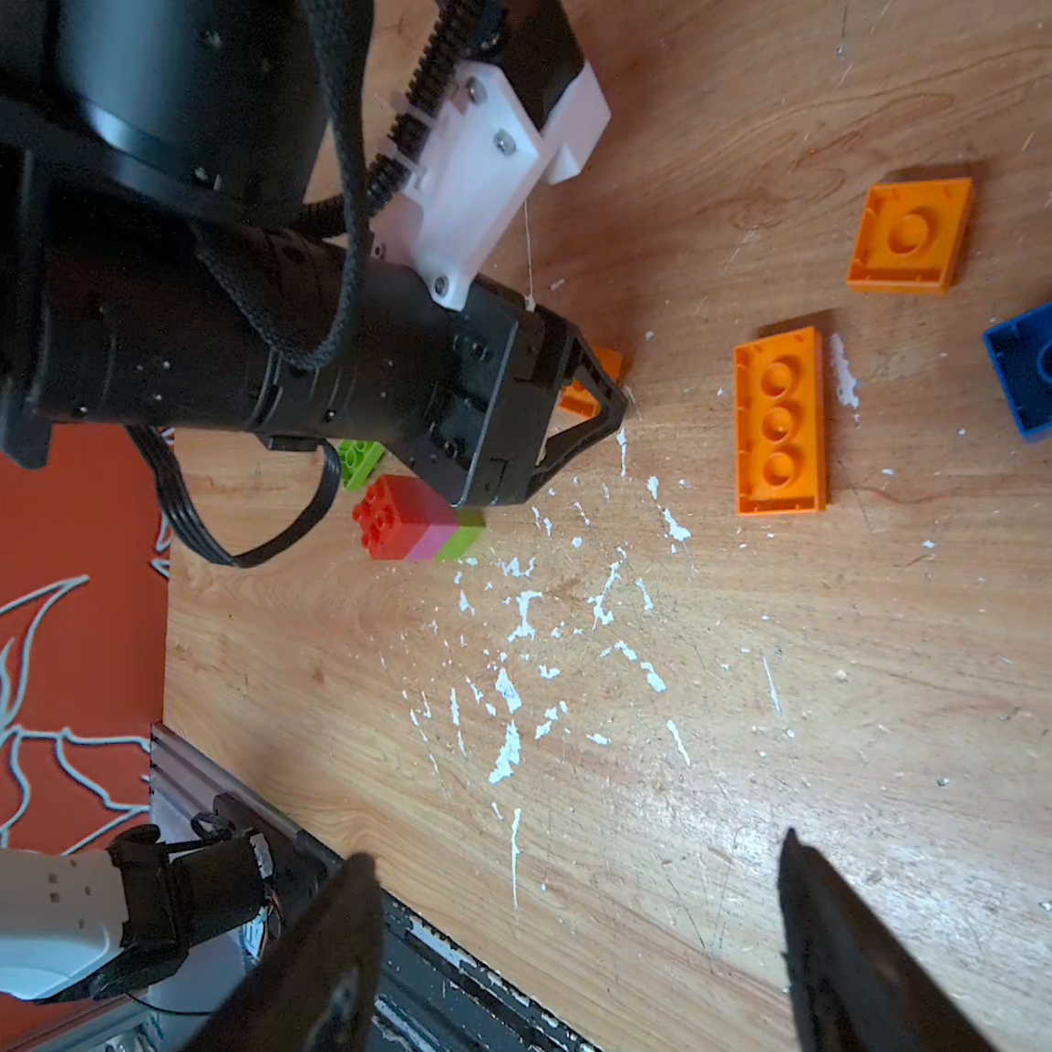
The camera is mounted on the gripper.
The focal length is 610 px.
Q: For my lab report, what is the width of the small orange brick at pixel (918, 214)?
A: 34 mm.
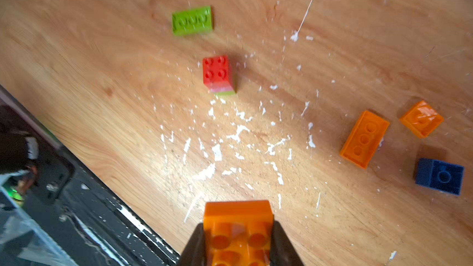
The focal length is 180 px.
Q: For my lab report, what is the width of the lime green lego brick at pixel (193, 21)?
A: 39 mm.
